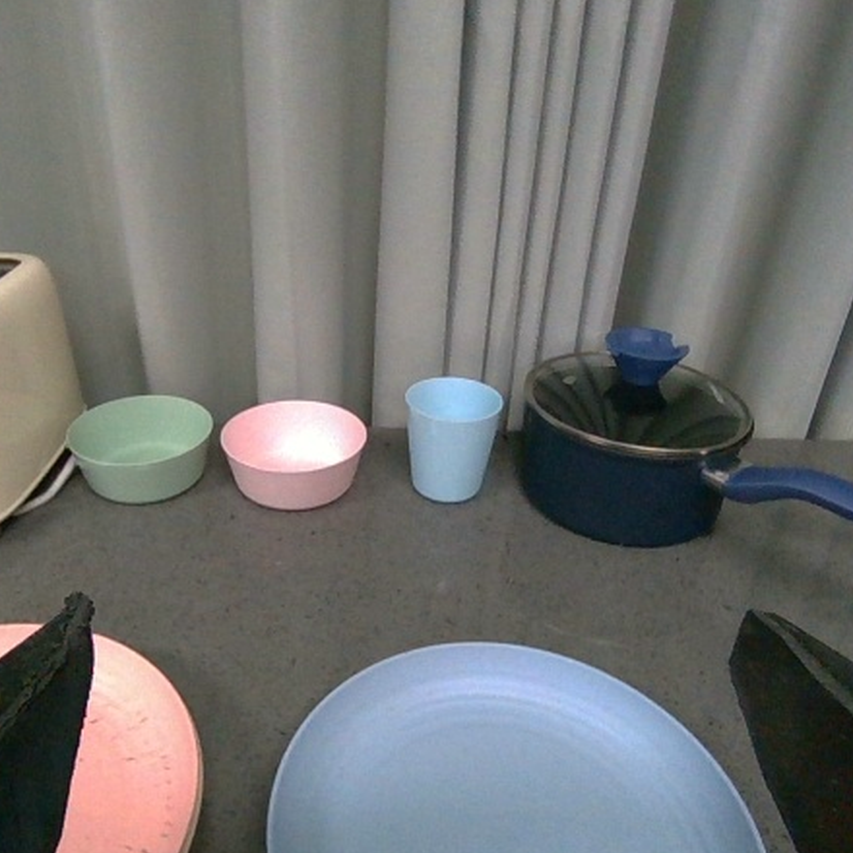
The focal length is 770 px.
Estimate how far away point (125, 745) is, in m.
0.400
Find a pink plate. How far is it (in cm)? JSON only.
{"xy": [134, 803], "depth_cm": 37.5}
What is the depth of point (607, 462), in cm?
54.6
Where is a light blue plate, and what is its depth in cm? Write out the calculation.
Location: (470, 778)
Opposite edges: (276, 779), (727, 779)
Apparent size = 727 - 276 = 451 px
Actual size ~ 21.9 cm
Depth = focal length * actual size / apparent size = 770 * 21.9 / 451 = 37.4 cm
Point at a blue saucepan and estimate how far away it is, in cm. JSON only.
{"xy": [634, 439], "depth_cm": 54.4}
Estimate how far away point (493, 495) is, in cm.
63.5
